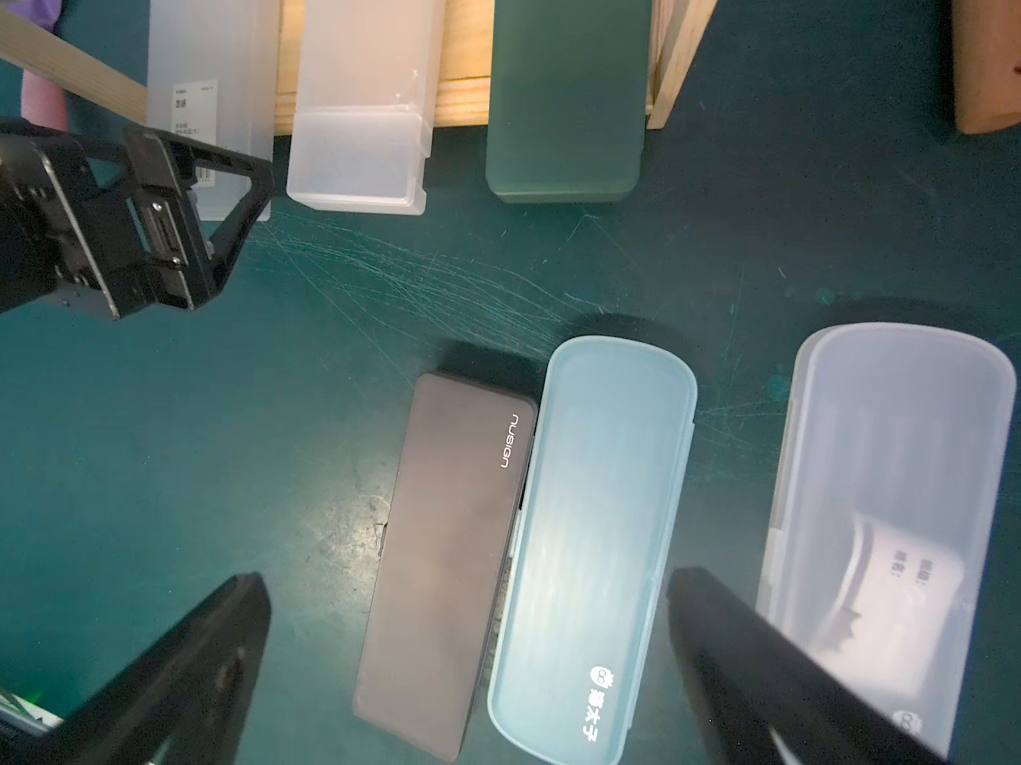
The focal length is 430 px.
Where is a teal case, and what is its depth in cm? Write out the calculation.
Location: (611, 447)
Endpoints: (515, 536), (664, 567)
Span in pixels = √((664 - 515)² + (567 - 536)²) = 152 px
True span ≈ 7.6 cm
Distance from the camera = focal length × true span / span in pixels = 430 × 7.6 / 152 = 21.5 cm
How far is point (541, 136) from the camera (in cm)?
20.0
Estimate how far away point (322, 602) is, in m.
0.286
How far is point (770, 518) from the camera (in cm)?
21.9
